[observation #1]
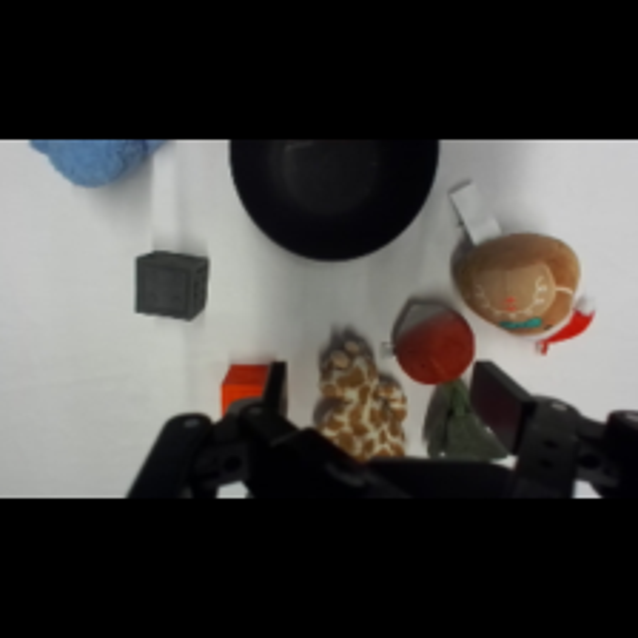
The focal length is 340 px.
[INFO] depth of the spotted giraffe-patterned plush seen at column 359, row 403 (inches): 14.6
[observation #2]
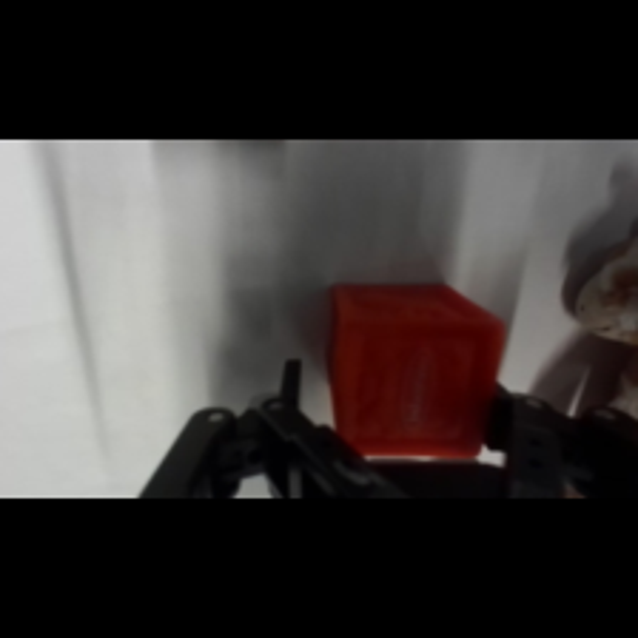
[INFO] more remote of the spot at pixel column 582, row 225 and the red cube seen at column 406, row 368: spot at pixel column 582, row 225
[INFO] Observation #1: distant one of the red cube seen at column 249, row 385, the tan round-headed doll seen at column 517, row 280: red cube
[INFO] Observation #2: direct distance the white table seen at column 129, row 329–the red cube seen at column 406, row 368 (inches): 5.2
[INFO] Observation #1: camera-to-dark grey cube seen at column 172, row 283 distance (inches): 13.0
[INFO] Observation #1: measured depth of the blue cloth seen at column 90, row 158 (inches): 10.8
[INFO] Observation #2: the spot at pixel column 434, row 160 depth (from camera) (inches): 5.7
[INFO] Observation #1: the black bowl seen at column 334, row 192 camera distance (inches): 14.0
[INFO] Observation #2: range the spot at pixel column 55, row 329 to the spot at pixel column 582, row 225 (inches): 9.9
